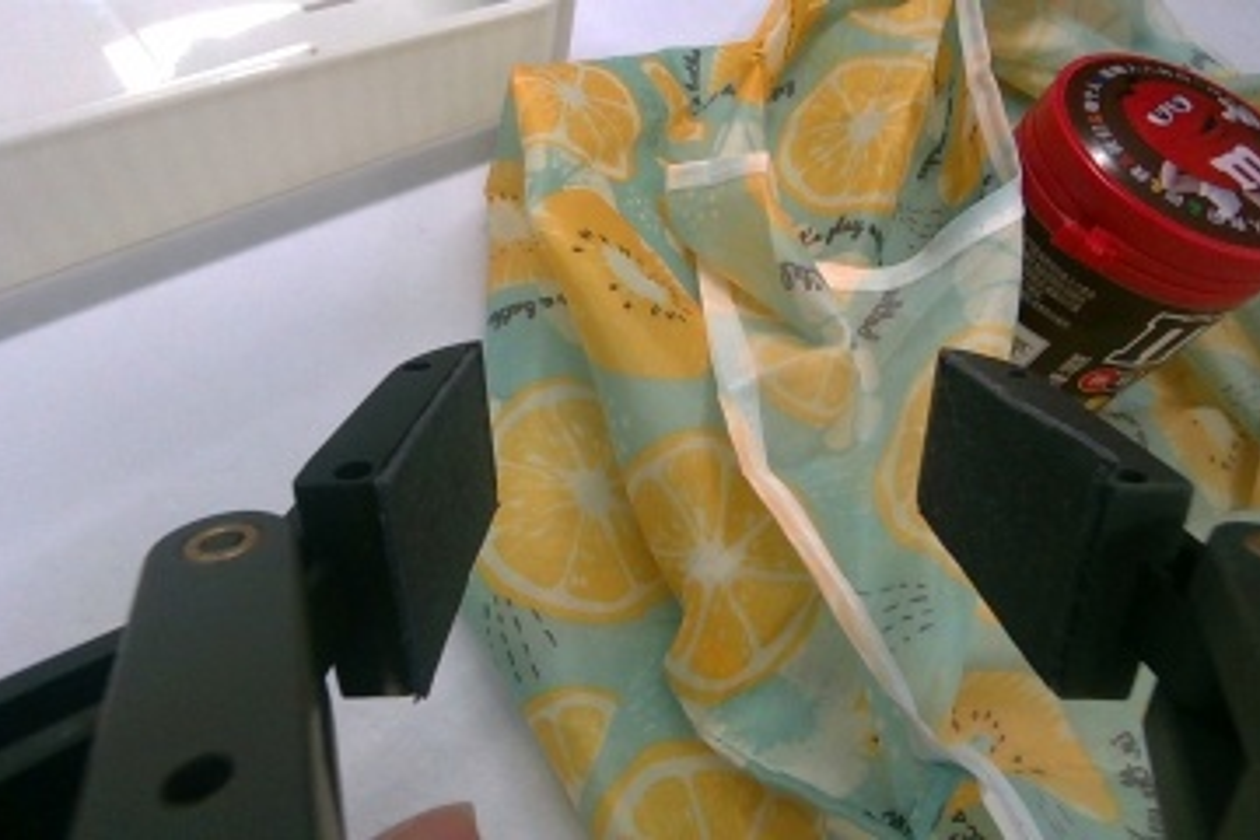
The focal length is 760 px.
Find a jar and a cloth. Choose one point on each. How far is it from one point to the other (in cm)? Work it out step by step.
Jar: at (1149, 211), depth: about 14.8 cm
Cloth: at (652, 351), depth: about 14.5 cm
Difference across the image: about 10.2 cm
Depth difference = 14.8 - 14.5 = 0.3 cm
Distance = sqrt(difference across the image^2 + depth difference^2) = sqrt(10.2^2 + 0.3^2) = 10.2 cm
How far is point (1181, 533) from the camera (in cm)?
7.4
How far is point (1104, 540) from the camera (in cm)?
7.5
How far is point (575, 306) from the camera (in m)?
0.149
